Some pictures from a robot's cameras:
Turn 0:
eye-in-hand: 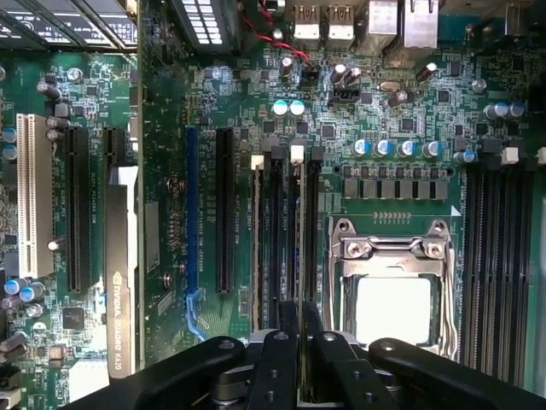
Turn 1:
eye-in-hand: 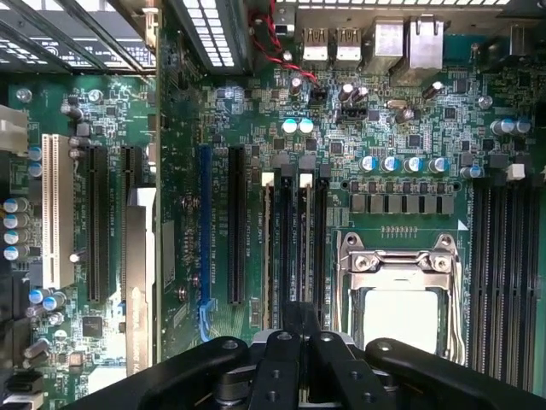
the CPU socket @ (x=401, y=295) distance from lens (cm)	19.3
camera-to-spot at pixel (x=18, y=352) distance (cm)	19.1
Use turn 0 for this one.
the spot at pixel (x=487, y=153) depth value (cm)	19.0
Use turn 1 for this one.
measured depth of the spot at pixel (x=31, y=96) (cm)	19.5
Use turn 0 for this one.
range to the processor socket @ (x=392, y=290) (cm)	18.9
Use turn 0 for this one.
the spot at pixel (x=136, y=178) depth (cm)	12.2
